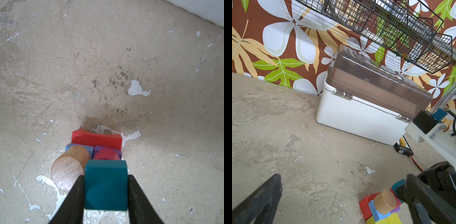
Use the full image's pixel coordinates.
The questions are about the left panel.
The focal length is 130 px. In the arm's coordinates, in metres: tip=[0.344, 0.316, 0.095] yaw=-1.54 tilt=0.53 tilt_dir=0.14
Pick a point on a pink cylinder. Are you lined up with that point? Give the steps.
Pink cylinder: at (106, 154)
Going straight down, the gripper lands at: (103, 183)
Offset right in the image ≈ 0.001 m
Offset up in the image ≈ 0.014 m
Image right, in the arm's axes = (cos(yaw), sin(yaw)) = (cos(-1.54), sin(-1.54)) = (0.031, -1.000)
Image up, in the arm's axes = (-sin(yaw), cos(yaw)) = (1.000, 0.031)
Move = offset right * image right + offset up * image up = 0.001 * (0.031, -1.000) + 0.014 * (1.000, 0.031) = (0.014, -0.001) m
New position = tip + move = (0.344, 0.316) + (0.014, -0.001) = (0.358, 0.315) m
Distance to move = sqrt(0.014^2 + (-0.001)^2) = 0.014 m
Lined up (within 0.02 m)? 0.014 < 0.02, so yes
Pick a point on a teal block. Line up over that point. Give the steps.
Teal block: at (105, 184)
Going straight down, the gripper lands at: (103, 183)
Offset right in the image ≈ 0.002 m
Offset up in the image ≈ 0.003 m
Image right, in the arm's axes = (cos(yaw), sin(yaw)) = (cos(-1.54), sin(-1.54)) = (0.031, -1.000)
Image up, in the arm's axes = (-sin(yaw), cos(yaw)) = (1.000, 0.031)
Move = offset right * image right + offset up * image up = 0.002 * (0.031, -1.000) + 0.003 * (1.000, 0.031) = (0.003, -0.002) m
New position = tip + move = (0.344, 0.316) + (0.003, -0.002) = (0.347, 0.314) m
Distance to move = sqrt(0.003^2 + (-0.002)^2) = 0.004 m
Lined up already (within 0.02 m)? 0.004 < 0.02, so yes
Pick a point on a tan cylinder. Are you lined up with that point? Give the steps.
Tan cylinder: at (68, 170)
Going straight down, the gripper lands at: (103, 183)
Offset right in the image ≈ -0.029 m
Offset up in the image ≈ 0.005 m
Image right, in the arm's axes = (cos(yaw), sin(yaw)) = (cos(-1.54), sin(-1.54)) = (0.031, -1.000)
Image up, in the arm's axes = (-sin(yaw), cos(yaw)) = (1.000, 0.031)
Move = offset right * image right + offset up * image up = -0.029 * (0.031, -1.000) + 0.005 * (1.000, 0.031) = (0.004, 0.029) m
New position = tip + move = (0.344, 0.316) + (0.004, 0.029) = (0.348, 0.345) m
Distance to move = sqrt(0.004^2 + 0.029^2) = 0.029 m
Lined up (within 0.02 m)? 0.029 >= 0.02, so no
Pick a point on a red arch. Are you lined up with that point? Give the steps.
Red arch: at (95, 138)
Going straight down, the gripper lands at: (103, 183)
Offset right in the image ≈ -0.012 m
Offset up in the image ≈ 0.023 m
Image right, in the arm's axes = (cos(yaw), sin(yaw)) = (cos(-1.54), sin(-1.54)) = (0.031, -1.000)
Image up, in the arm's axes = (-sin(yaw), cos(yaw)) = (1.000, 0.031)
Move = offset right * image right + offset up * image up = -0.012 * (0.031, -1.000) + 0.023 * (1.000, 0.031) = (0.023, 0.013) m
New position = tip + move = (0.344, 0.316) + (0.023, 0.013) = (0.367, 0.329) m
Distance to move = sqrt(0.023^2 + 0.013^2) = 0.026 m
Lined up (within 0.02 m)? 0.026 >= 0.02, so no
